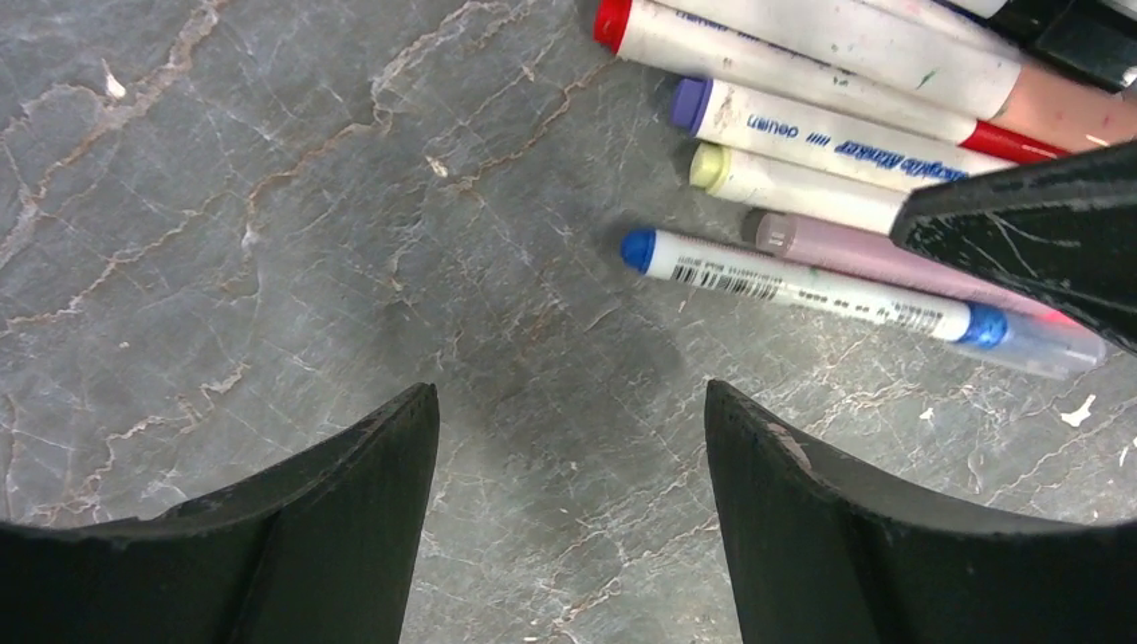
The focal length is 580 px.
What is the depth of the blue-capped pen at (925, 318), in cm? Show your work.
Physical size ≈ 13.6 cm
Opposite edges: (620, 253), (1101, 357)
Size in pixels = √((1101 − 620)² + (357 − 253)²) = 492 px
Distance from the camera = focal length × physical size ÷ size in pixels = 580 × 13.6 ÷ 492 = 16.0 cm
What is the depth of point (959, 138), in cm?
13.7
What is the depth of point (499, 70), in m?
0.140
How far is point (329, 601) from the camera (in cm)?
8.3
